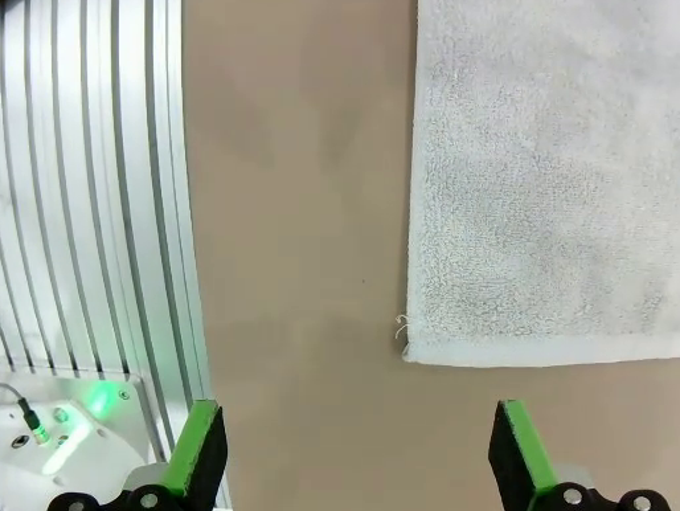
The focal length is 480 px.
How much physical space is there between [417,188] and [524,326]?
0.309ft

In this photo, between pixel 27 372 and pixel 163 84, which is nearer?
pixel 163 84

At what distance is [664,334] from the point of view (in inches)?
9.43

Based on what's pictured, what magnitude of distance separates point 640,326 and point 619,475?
4.96 inches

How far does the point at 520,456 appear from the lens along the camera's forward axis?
103 mm

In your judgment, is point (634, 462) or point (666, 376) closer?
point (666, 376)

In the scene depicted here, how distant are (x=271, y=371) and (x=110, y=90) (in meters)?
0.257

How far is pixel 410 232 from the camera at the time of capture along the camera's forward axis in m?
0.225

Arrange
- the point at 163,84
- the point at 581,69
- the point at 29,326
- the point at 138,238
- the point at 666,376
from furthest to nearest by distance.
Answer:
the point at 29,326
the point at 138,238
the point at 163,84
the point at 666,376
the point at 581,69

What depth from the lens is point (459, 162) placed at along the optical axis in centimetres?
21.3

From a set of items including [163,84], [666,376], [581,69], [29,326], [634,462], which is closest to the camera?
[581,69]

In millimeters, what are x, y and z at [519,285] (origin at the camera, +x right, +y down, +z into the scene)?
(91, 14, 232)

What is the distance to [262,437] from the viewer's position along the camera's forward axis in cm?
26.6

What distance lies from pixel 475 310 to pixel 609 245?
0.263ft

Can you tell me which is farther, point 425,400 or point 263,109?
point 425,400

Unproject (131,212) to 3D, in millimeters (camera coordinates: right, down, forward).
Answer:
(-170, -37, 368)

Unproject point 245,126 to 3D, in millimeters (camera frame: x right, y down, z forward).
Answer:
(-43, -59, 210)

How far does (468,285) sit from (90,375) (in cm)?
37.5

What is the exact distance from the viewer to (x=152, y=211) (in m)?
0.368

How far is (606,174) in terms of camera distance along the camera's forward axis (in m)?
0.212

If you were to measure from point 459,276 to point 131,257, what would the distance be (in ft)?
0.915

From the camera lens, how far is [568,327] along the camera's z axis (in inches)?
9.41

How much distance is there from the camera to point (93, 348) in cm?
41.1
